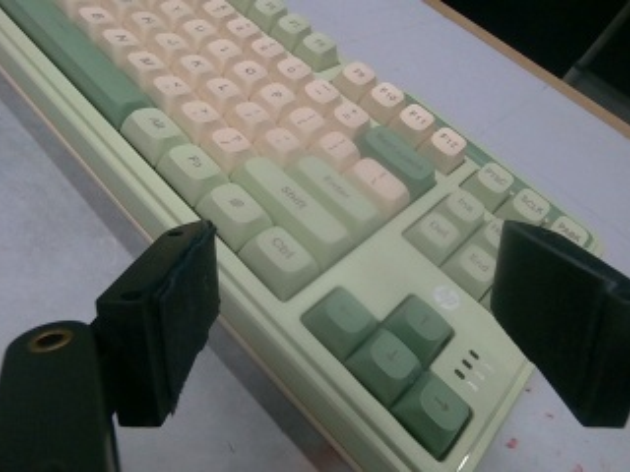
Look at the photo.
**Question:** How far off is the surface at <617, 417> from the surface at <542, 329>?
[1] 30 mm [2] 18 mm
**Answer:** [2] 18 mm

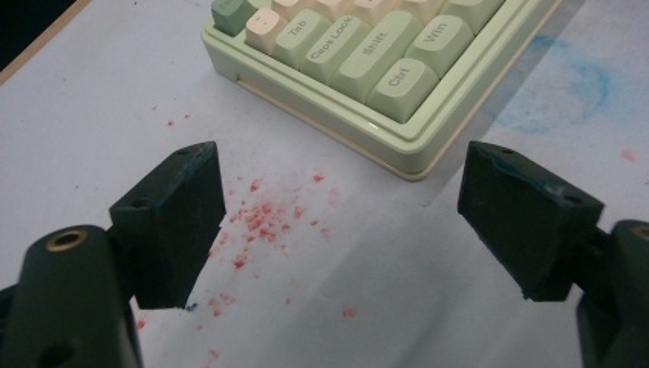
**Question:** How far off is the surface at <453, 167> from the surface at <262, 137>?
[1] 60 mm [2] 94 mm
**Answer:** [2] 94 mm

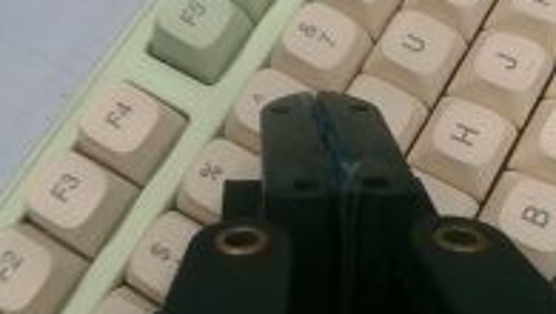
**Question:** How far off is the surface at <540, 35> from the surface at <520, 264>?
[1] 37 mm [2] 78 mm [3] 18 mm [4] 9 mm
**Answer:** [2] 78 mm

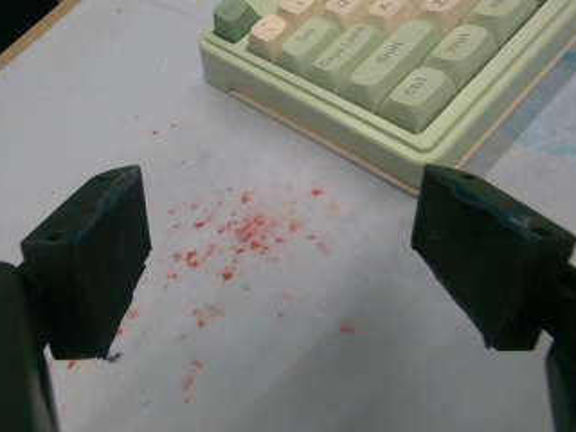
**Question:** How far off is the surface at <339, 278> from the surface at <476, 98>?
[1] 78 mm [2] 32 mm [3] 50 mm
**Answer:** [1] 78 mm

